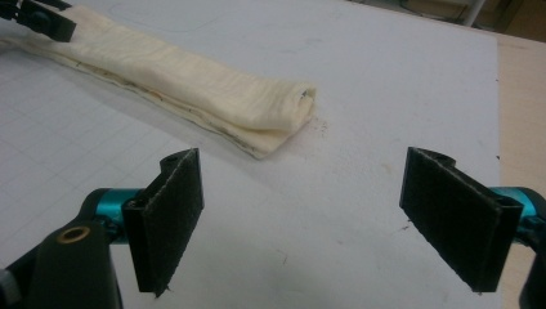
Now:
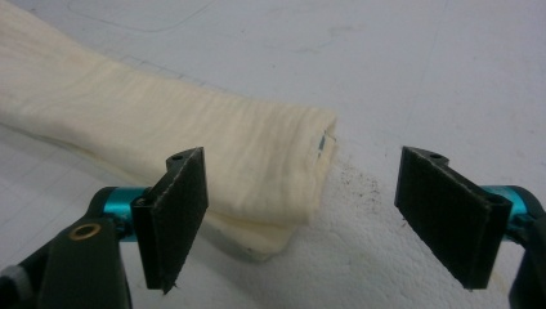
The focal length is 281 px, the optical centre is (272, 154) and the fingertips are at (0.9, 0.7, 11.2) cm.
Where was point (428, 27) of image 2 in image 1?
[374, 43]
